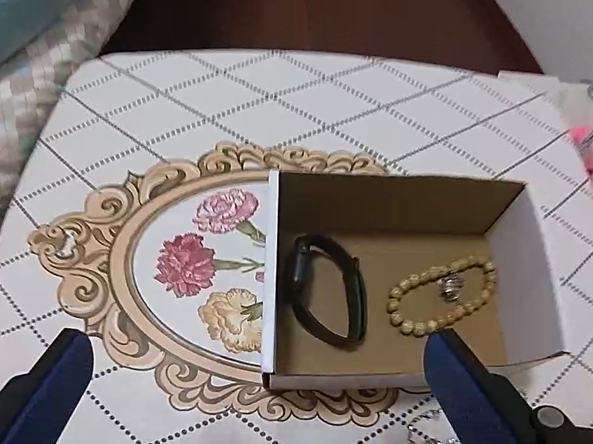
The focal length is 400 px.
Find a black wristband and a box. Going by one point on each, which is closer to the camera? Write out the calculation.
Black wristband: at (297, 269), depth ≈ 24.3 cm
Box: at (400, 225), depth ≈ 27.8 cm
Compare the depths: 24.3 < 27.8
Answer: black wristband
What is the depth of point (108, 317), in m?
0.263
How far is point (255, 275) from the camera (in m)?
0.278
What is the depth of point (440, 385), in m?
0.095
